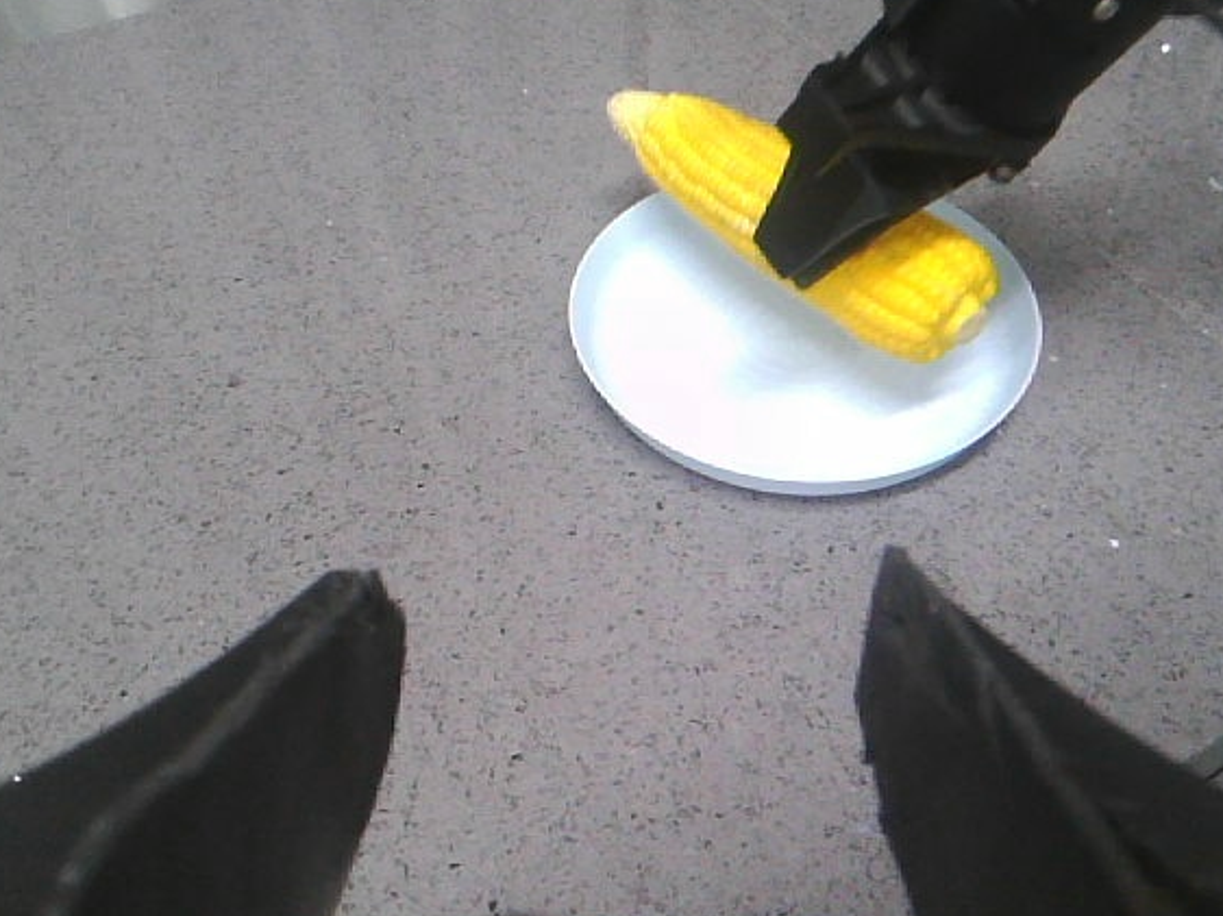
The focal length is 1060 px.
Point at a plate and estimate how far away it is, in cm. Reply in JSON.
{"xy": [721, 366], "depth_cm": 41.9}
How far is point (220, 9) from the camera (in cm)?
63.7
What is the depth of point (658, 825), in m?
0.305
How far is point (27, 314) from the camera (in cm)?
45.8
